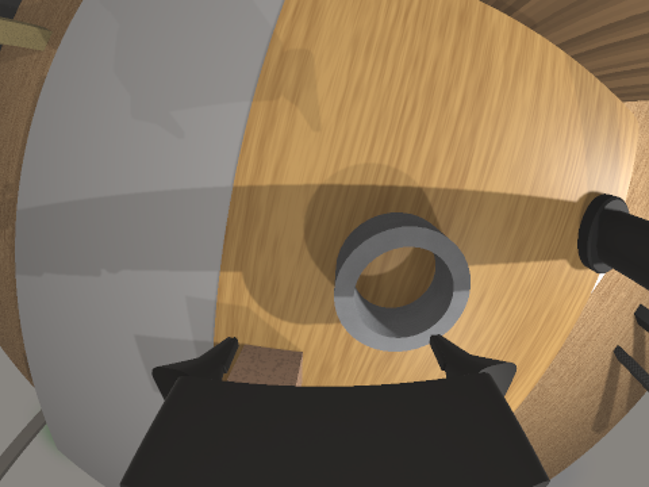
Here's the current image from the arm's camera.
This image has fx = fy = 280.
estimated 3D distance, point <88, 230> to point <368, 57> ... 35.1 centimetres
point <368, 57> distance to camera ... 19.2 centimetres
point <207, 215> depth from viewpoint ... 24.2 centimetres
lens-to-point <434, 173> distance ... 21.7 centimetres
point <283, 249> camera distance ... 24.6 centimetres
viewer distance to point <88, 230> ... 25.7 centimetres
